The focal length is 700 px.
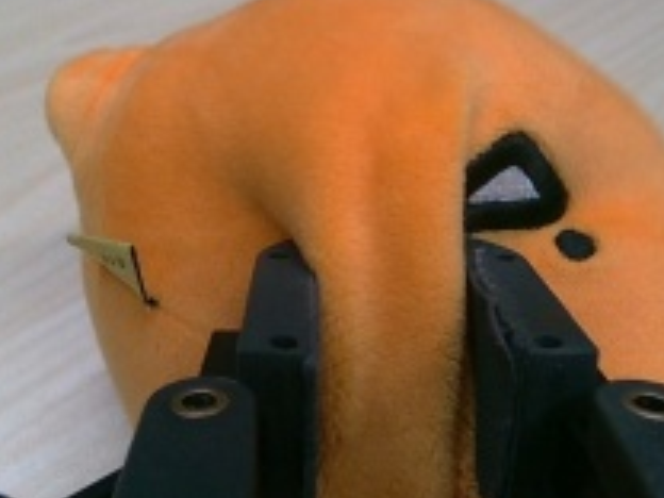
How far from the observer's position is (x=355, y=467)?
9.2 cm

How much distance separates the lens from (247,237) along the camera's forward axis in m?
0.115

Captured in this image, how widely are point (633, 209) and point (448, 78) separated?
0.042 metres

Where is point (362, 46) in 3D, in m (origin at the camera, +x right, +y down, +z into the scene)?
(0.005, -0.037, 0.126)

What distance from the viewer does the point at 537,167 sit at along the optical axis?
11.7 centimetres

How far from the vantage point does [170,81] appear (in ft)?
0.404

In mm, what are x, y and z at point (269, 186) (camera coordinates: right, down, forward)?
(-10, -9, 106)

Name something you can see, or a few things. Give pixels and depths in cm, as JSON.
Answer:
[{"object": "orange plush toy", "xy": [400, 132], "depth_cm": 9.8}]

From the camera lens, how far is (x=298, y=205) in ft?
0.325

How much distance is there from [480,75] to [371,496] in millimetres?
66

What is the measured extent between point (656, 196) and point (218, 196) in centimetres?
7.8

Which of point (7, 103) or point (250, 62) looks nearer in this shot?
point (250, 62)

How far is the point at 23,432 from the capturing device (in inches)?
6.64

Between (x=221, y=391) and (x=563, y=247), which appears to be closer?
(x=221, y=391)

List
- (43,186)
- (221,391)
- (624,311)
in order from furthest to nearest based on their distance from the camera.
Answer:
(43,186) → (624,311) → (221,391)

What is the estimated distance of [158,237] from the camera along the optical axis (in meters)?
0.122

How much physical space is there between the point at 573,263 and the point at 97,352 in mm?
129

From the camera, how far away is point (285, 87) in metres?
0.106
